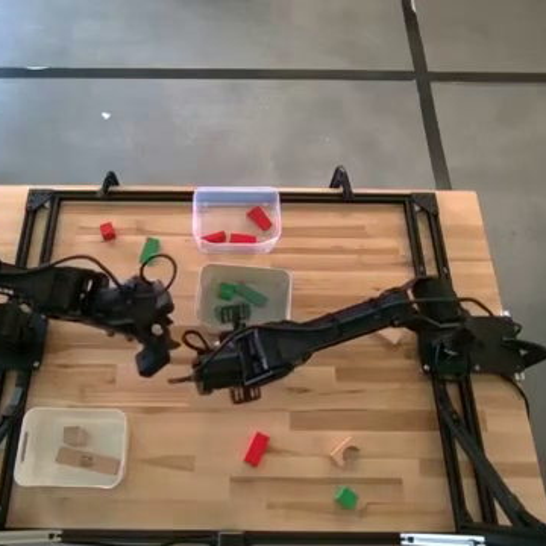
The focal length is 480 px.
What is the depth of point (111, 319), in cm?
72.7
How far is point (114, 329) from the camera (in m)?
0.785
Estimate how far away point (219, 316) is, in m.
0.846
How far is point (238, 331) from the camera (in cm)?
85.5
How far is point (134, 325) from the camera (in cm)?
80.0
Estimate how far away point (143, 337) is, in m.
0.822
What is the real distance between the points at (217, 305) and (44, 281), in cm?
29.4
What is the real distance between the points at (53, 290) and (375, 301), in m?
0.457
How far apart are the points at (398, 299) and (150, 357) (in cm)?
39.2
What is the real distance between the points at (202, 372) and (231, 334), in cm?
14.0
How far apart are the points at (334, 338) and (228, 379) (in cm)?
17.1
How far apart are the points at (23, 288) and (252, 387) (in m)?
0.419
